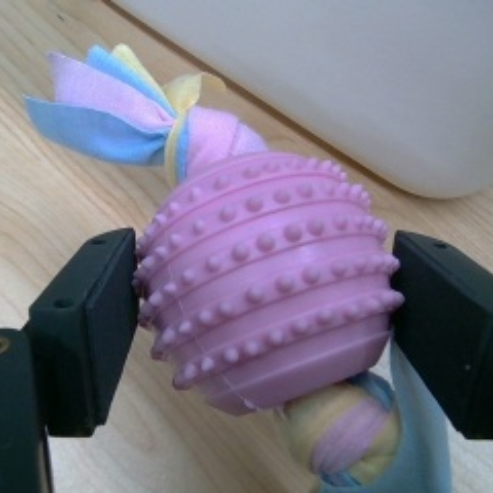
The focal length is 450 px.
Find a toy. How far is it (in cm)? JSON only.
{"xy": [266, 270], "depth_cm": 8.0}
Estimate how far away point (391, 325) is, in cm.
8.9
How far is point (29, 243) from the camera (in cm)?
17.9
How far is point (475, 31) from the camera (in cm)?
12.5
